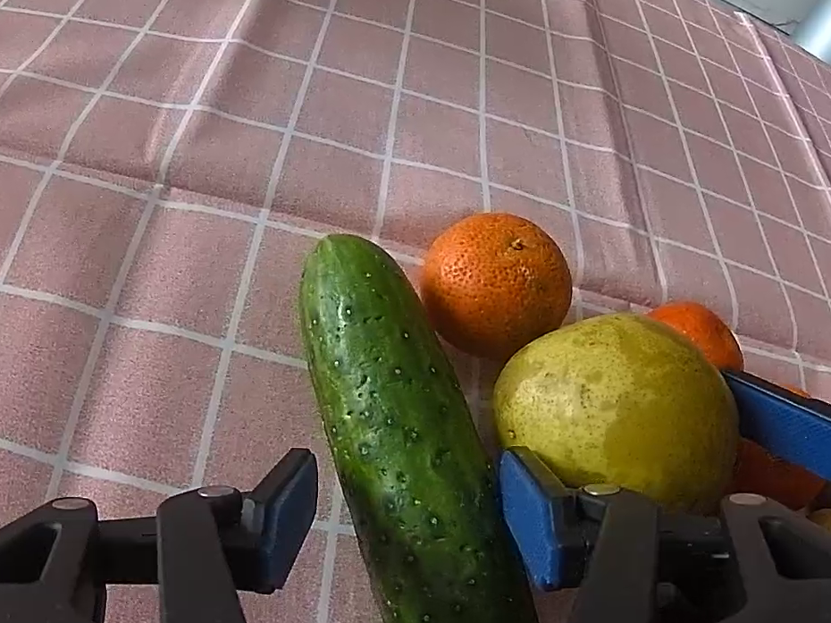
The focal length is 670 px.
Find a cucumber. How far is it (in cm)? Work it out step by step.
Position in the image: (412, 463)
Opposite edges: (336, 469), (475, 425)
Span in pixels = sqrt((475 - 336)^2 + (469 - 425)^2) = 146 px
Actual span: about 3.4 cm
Depth = focal length * actual span / span in pixels = 670 * 3.4 / 146 = 15.6 cm
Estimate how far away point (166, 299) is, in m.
0.19
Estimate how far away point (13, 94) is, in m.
0.22
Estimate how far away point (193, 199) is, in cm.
21.5
